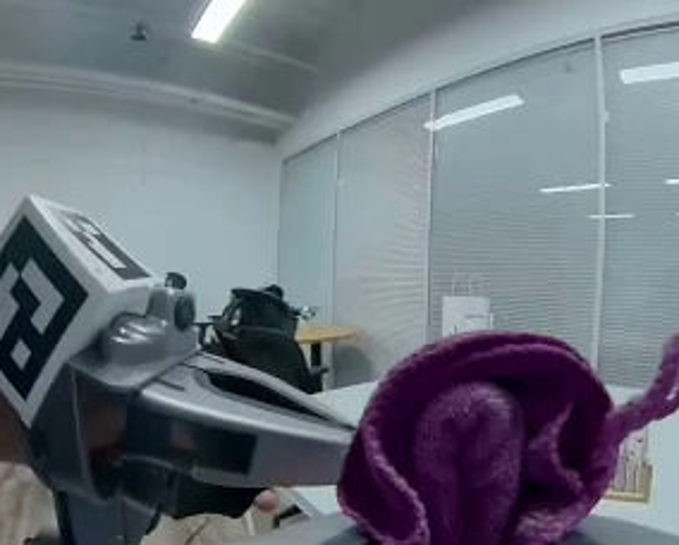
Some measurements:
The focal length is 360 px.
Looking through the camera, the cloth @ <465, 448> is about 0.2 ft away.
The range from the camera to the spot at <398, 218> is 8.5 ft.
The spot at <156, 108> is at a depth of 12.4 ft.
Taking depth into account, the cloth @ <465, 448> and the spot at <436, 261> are 7.5 ft apart.
